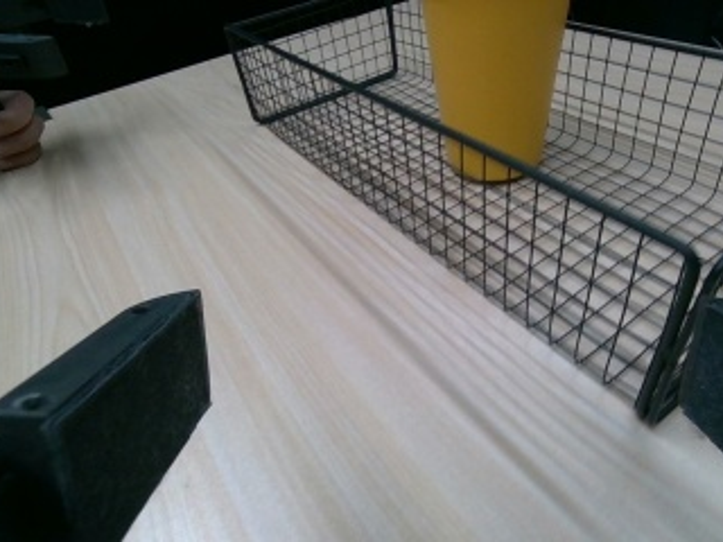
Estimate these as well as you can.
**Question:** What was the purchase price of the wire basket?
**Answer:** The photo cannot show that.

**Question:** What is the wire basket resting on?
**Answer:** A light wooden surface.

**Question:** What's the depth to point (55,333)?
**Answer:** ~25.8 cm

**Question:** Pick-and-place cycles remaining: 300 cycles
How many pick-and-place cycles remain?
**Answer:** There are 300 cycles remaining.

**Question:** Along the optical axis, what's the offset from point (484,430) to point (597,281)?
**Answer:** ~4.4 cm

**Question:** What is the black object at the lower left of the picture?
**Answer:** It appears to be a finger of the gripper.

**Question:** Please give distance of the cup at pixel (498,77) from point (392,86).
**Answer:** ~21.0 cm

